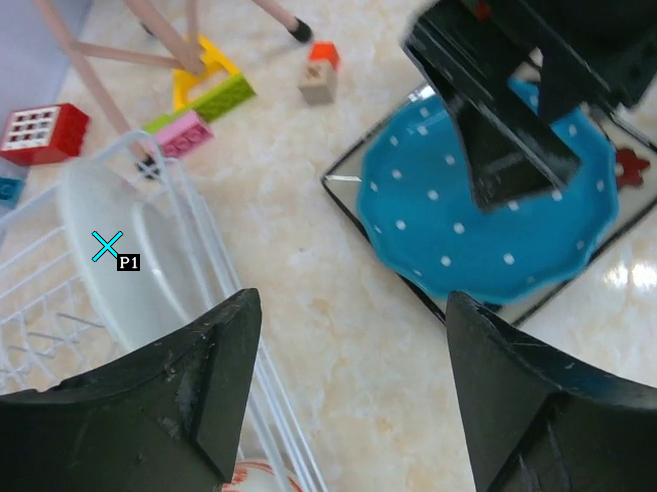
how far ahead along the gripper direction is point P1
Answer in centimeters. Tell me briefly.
Close to 8cm.
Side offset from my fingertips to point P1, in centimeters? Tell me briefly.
14cm left to line up with point P1.
